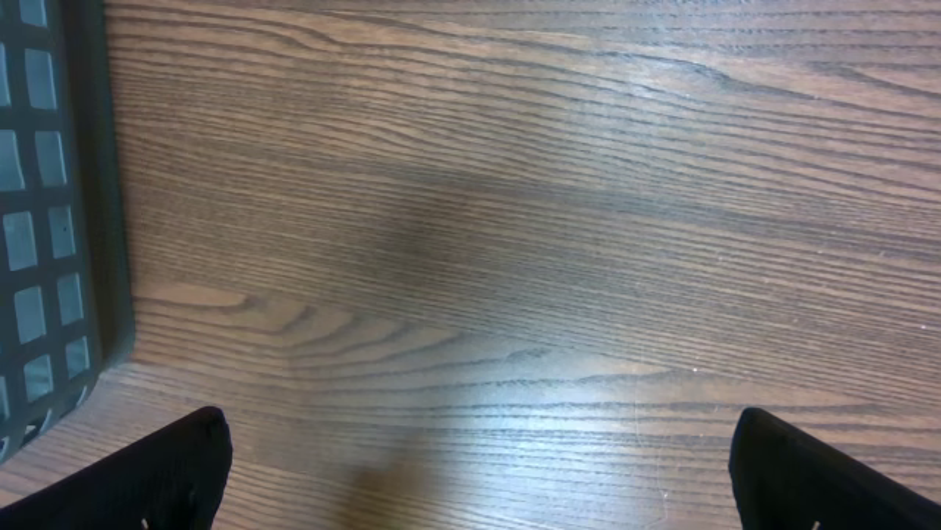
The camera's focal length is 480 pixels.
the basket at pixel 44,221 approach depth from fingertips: 15.2cm
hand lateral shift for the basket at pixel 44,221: left 21.5cm
